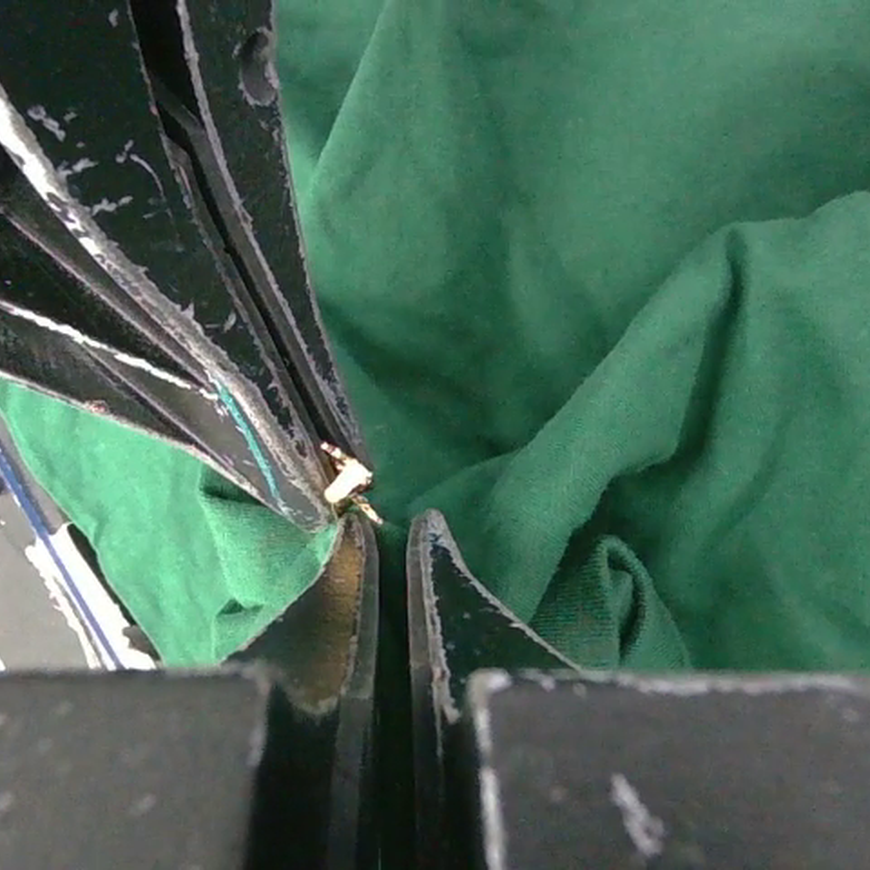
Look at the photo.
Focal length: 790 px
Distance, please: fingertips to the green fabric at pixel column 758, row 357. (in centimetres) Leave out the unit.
7.7
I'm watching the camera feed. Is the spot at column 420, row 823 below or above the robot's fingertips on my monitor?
below
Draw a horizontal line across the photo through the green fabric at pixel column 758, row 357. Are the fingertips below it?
yes
